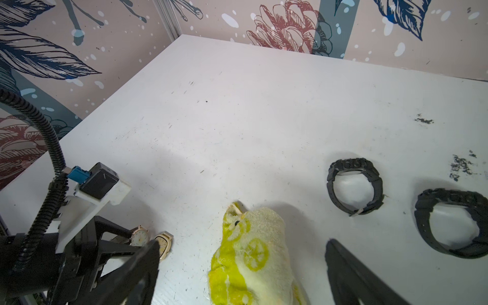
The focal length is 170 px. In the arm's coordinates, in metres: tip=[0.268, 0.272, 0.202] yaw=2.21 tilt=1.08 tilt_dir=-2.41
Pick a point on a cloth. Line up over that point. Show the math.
Cloth: at (250, 254)
Where the gripper would land: (261, 263)
Gap right in the image ~ -0.012 m
Gap up in the image ~ 0.009 m
Image right, in the arm's axes = (cos(yaw), sin(yaw)) = (cos(2.21), sin(2.21)) = (-0.597, 0.803)
Image up, in the arm's axes = (-sin(yaw), cos(yaw)) = (-0.803, -0.597)
Move = gap right * image right + gap up * image up = -0.012 * (-0.597, 0.803) + 0.009 * (-0.803, -0.597) = (0.000, -0.015) m
Goal = tip + move = (0.268, 0.272) + (0.000, -0.015) = (0.268, 0.257) m
Distance to move = sqrt(0.000**2 + (-0.015)**2) = 0.015 m
Already lined up (within 0.02 m)? 0.015 < 0.02, so yes
